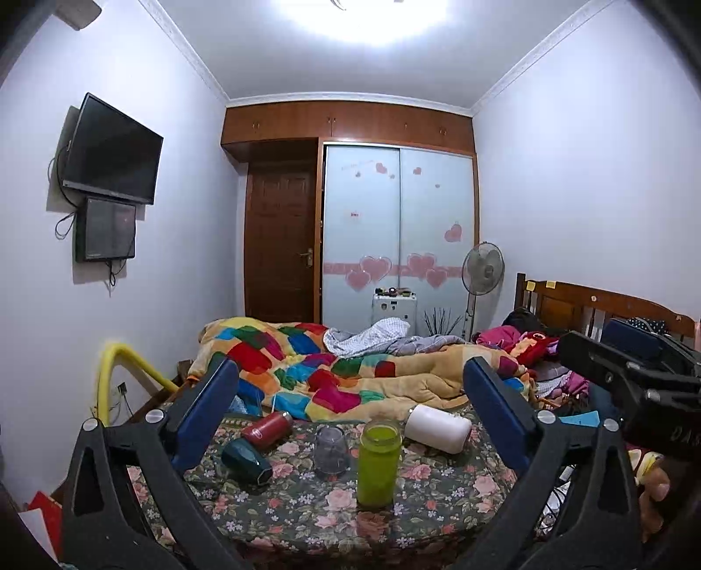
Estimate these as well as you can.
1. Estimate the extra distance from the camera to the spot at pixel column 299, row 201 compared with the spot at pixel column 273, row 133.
~72.3 cm.
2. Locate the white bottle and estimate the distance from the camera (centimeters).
column 438, row 428, 47.9 cm
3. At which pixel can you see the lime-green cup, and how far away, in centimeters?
column 378, row 464, 32.5 cm
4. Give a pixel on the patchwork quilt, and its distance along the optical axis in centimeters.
column 333, row 377, 95.2 cm
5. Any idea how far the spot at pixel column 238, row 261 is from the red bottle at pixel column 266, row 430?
~282.8 cm.
